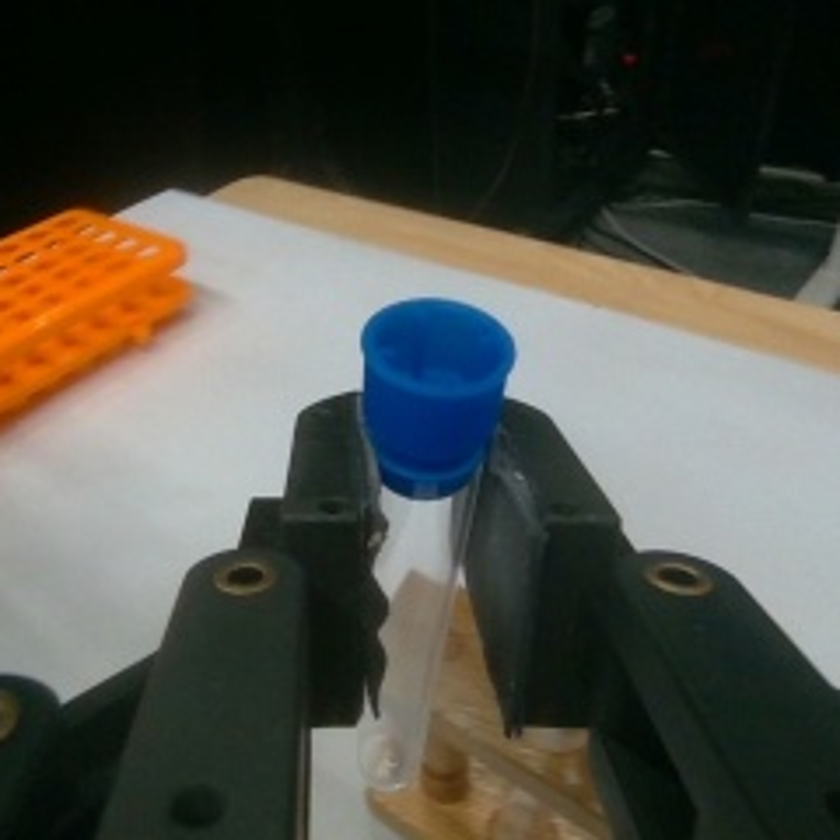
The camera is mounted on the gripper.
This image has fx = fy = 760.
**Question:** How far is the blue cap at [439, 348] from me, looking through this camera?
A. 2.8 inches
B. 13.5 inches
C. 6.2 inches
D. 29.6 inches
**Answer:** A. 2.8 inches

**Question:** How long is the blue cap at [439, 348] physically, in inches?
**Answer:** 0.8 inches

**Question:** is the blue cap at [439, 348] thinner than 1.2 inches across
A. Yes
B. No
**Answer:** A. Yes

